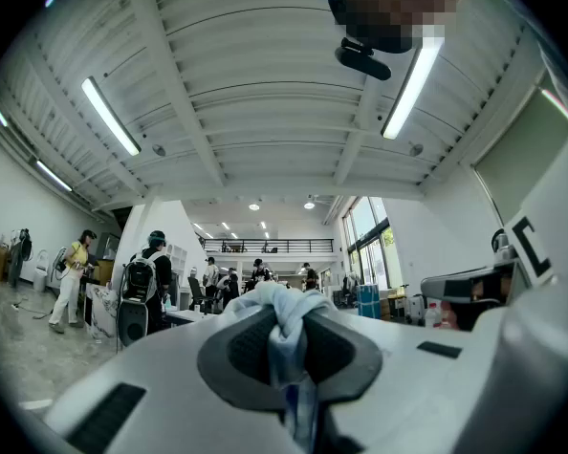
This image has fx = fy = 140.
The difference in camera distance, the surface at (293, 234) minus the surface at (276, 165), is 16ft.
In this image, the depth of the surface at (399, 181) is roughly 8ft.
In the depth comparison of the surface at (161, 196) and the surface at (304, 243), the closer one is the surface at (161, 196).
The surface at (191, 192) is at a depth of 8ft.
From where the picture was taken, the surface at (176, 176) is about 7ft away.
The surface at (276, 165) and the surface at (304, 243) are 17ft apart.
